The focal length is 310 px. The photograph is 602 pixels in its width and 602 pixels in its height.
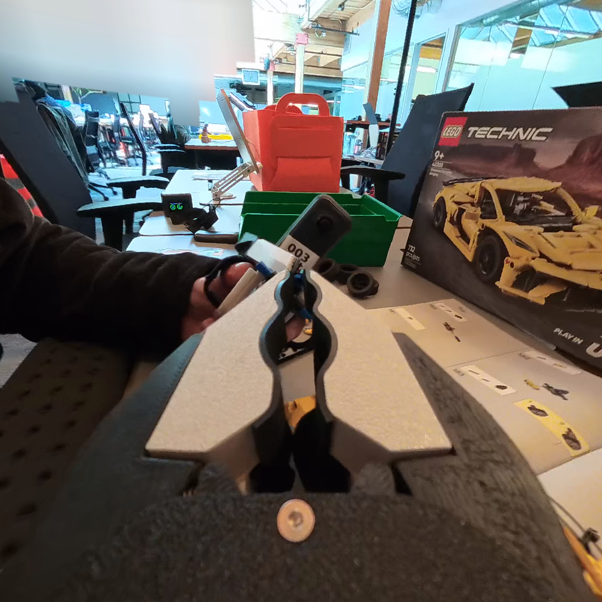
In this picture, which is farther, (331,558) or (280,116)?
(280,116)

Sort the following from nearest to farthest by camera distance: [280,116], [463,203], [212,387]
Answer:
[212,387] < [463,203] < [280,116]

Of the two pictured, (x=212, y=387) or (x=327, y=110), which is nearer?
(x=212, y=387)

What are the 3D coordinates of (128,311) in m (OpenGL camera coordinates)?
(-0.176, -0.012, -0.316)

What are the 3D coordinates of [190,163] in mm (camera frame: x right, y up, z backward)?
(-1109, 1371, -3130)

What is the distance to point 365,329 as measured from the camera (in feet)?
0.32

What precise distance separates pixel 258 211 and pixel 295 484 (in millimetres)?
612

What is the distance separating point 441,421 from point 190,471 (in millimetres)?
54

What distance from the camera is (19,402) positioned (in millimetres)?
255

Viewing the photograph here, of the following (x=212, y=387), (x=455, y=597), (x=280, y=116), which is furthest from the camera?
(x=280, y=116)

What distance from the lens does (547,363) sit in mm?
351

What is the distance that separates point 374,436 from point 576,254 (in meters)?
0.43

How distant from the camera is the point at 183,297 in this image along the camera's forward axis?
0.30m

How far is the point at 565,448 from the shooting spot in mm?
243

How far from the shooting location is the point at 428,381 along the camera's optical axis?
0.259 ft

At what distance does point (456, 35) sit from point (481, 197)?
6283mm

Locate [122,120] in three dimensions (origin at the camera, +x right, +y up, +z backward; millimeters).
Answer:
(-2723, 2747, -4787)

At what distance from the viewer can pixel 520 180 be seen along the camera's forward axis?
1.337 feet

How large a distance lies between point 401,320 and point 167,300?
298mm

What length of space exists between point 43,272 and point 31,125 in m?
1.01

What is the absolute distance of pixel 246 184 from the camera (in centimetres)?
137.8

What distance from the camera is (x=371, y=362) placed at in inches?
3.33

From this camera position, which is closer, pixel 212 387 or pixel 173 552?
pixel 173 552
